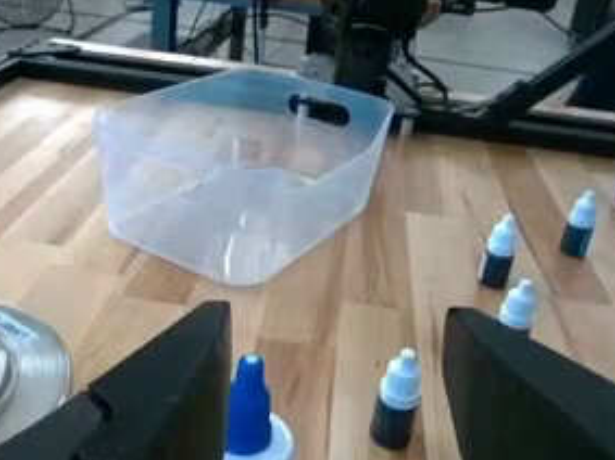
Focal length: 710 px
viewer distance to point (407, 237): 52.3 cm
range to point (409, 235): 52.7 cm
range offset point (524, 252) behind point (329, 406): 17.2 cm
